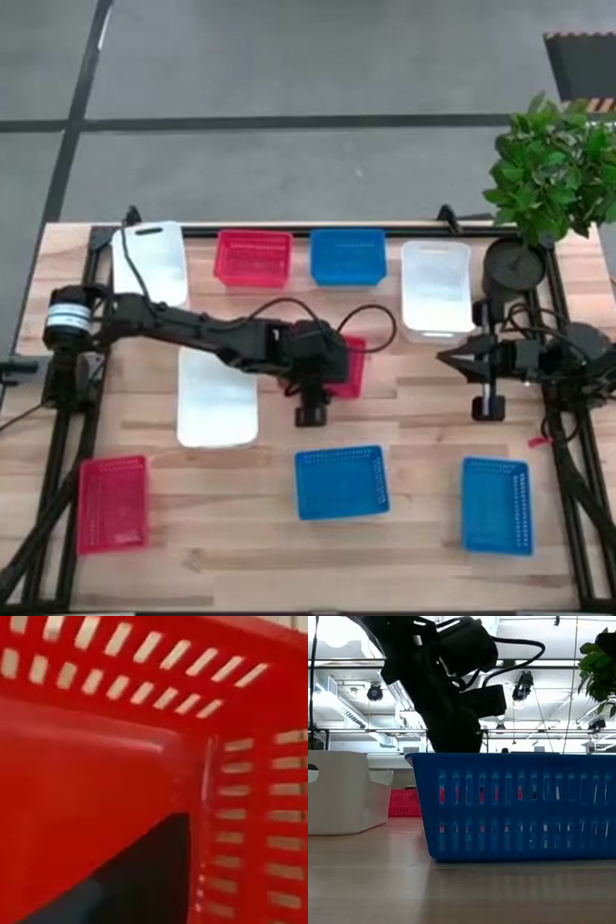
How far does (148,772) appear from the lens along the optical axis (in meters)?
0.15

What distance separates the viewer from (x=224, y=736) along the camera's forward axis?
0.499ft

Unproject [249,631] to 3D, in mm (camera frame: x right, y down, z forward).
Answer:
(21, -30, 103)

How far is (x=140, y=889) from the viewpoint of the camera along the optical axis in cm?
7.1

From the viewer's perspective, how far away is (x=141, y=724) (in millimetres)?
154

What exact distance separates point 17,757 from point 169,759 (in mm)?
45

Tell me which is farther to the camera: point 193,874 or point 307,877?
point 193,874

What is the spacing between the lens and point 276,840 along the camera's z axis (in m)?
0.12

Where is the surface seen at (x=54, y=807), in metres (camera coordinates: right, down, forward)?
(-0.029, 0.011, 0.150)

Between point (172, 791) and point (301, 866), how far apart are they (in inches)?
2.11

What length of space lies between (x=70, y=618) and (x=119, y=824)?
0.219 ft

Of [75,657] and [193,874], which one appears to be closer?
[75,657]

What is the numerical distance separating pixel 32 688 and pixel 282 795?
7.5cm

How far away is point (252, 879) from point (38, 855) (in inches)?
2.46

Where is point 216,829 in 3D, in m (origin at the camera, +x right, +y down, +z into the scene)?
(0.019, 0.018, 0.150)

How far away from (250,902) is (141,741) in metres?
0.06

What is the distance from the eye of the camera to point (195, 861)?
155 millimetres

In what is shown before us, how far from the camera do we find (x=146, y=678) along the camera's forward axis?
0.426ft

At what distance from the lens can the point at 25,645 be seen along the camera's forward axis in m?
0.12

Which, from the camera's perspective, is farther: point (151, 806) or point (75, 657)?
point (151, 806)

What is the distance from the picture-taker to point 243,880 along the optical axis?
0.440 feet
